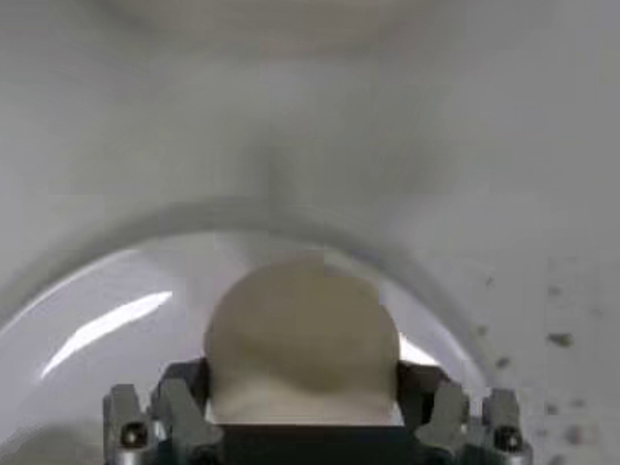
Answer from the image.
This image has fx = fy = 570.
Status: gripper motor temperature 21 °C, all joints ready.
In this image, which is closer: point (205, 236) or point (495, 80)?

Point (205, 236).

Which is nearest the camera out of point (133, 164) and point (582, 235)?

Point (133, 164).

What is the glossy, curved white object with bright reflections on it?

A white plate or dish

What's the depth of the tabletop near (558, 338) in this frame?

36.9 cm.

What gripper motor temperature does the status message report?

The gripper motor temperature is reported as 21 °C.

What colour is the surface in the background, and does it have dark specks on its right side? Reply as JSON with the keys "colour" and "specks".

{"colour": "grey", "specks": true}

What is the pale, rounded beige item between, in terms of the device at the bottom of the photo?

It is between the two jaws of the gripper.

